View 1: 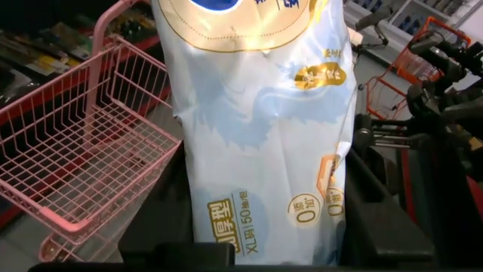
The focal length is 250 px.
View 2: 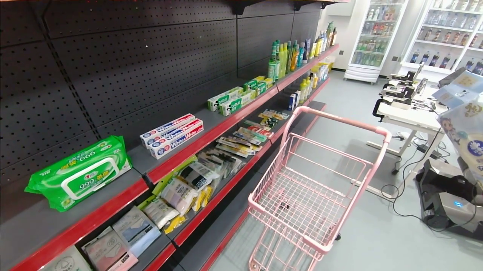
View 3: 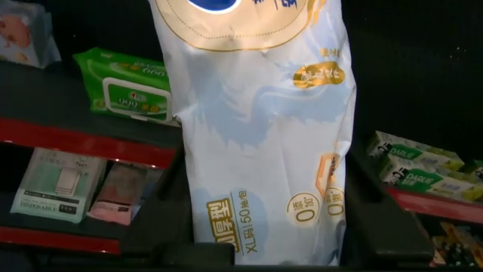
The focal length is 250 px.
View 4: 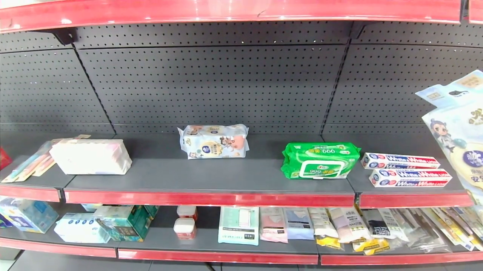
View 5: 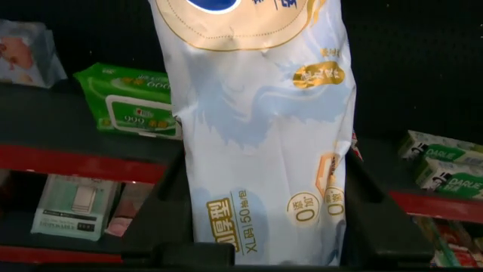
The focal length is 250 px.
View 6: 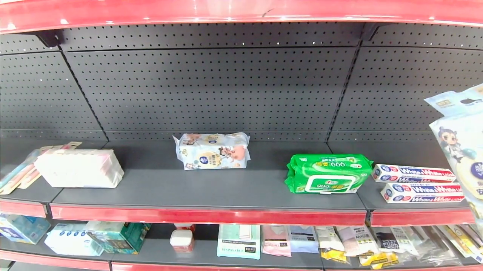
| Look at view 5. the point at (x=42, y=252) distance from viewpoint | 0.67 m |
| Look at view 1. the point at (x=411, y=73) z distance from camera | 2.57 m |
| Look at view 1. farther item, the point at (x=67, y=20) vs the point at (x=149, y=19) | the point at (x=149, y=19) |
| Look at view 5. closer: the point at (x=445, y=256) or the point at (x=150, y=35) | the point at (x=150, y=35) |
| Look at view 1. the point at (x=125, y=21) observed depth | 1.21 m |
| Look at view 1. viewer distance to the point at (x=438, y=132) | 1.39 m |
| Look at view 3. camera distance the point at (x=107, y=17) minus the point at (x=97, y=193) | -0.26 m |
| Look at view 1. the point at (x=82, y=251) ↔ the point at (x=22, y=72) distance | 0.71 m |
